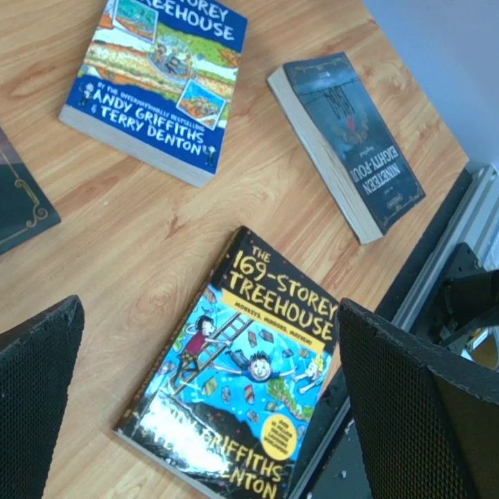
Query: Sweeping your eyes left to right across the picture, which one do you see second, the navy book at (317,82) or the blue cartoon-cover book at (218,414)?
(A) the navy book
(B) the blue cartoon-cover book
Result: (A)
Query: If someone denied that the navy book at (317,82) is farther from the camera than the blue cartoon-cover book at (218,414), would they be right or wrong?
(A) right
(B) wrong
Result: (B)
Query: If the navy book at (317,82) and the blue cartoon-cover book at (218,414) were towed in a line straight toward the camera, would the navy book at (317,82) be in front?
(A) yes
(B) no
Result: (B)
Query: Would a small leftward step of the gripper, as seen by the wrist camera, shrink its side-to-side gap to the navy book at (317,82)?
(A) no
(B) yes
Result: (A)
Query: If a banner gradually covered the image from the top down, which of the navy book at (317,82) or the blue cartoon-cover book at (218,414) would be hidden first?
(A) the blue cartoon-cover book
(B) the navy book
Result: (B)
